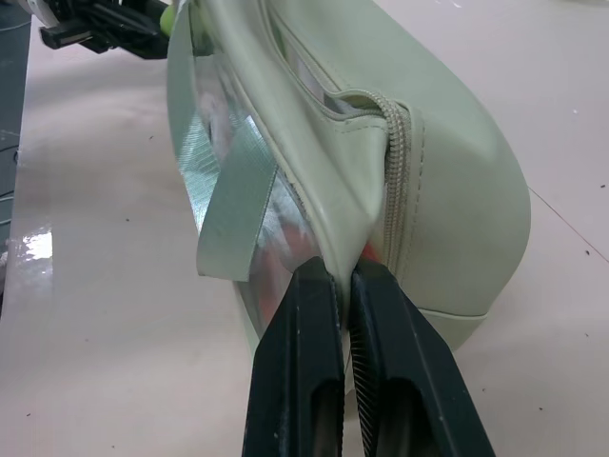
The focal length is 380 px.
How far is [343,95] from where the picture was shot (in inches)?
4.20

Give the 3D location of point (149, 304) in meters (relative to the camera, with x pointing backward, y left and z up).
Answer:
(-0.232, 0.093, -0.048)

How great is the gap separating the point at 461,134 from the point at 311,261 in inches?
2.13

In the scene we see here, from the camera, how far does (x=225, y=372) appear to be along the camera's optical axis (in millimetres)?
205

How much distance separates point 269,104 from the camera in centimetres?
10.1

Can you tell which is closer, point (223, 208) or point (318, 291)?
point (318, 291)

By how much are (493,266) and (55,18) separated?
312 mm

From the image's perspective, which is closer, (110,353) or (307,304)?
(307,304)

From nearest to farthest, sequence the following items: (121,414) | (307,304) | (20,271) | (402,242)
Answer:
(307,304) → (402,242) → (121,414) → (20,271)

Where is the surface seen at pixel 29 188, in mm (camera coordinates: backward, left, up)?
(-299, 218, 31)

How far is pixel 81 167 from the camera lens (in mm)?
313

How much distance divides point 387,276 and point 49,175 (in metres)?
0.33

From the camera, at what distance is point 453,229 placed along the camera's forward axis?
10.9 centimetres

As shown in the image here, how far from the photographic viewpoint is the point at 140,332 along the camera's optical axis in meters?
0.22

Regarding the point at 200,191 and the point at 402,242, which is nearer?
the point at 402,242

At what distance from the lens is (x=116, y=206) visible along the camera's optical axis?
11.17 inches

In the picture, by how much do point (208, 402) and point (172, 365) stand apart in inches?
1.19

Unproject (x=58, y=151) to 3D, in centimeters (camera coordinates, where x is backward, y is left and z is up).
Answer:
(-32.6, 21.2, 6.6)

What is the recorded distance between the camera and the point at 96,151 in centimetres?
32.4

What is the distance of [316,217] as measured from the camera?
8.5cm

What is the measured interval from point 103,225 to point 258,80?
21.7 centimetres

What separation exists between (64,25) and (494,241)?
0.30 metres

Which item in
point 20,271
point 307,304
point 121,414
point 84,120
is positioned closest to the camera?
point 307,304
